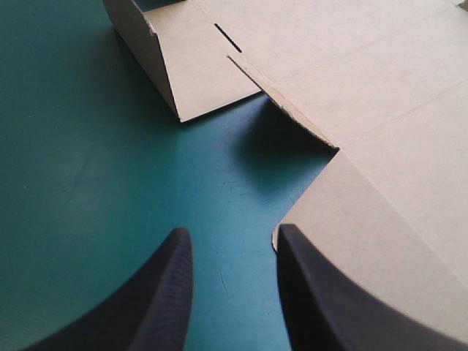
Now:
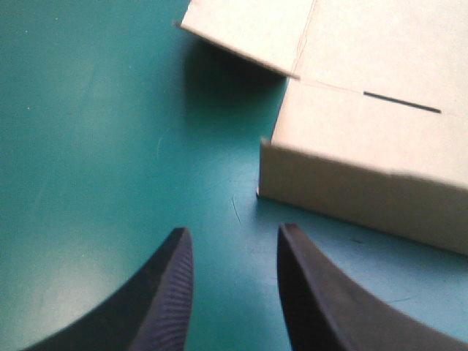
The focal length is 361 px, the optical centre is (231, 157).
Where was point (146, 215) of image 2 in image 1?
hidden
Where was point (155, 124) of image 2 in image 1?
[146, 198]
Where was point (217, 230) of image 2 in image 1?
[205, 303]
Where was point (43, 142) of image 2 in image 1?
[36, 219]
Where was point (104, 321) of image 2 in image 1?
on the gripper
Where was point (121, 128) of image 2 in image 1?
[113, 203]
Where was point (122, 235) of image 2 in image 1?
hidden
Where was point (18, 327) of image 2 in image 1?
out of view
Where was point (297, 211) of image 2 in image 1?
hidden
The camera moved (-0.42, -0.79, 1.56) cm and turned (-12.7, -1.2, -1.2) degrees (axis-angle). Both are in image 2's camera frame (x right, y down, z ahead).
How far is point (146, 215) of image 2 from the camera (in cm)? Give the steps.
In image 1: hidden, so can't triangulate
Depth by eye ≈ 25.6 cm
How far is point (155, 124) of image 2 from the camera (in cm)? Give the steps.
In image 1: (146, 198)
Lens distortion: small
Corrected for the turn = (146, 198) rotated by (12.7, 1.2, 1.2) degrees = (154, 116)
Disparity in y = 116 − 124 = -8 px, too small to triangulate
Depth by eye ≈ 28.2 cm
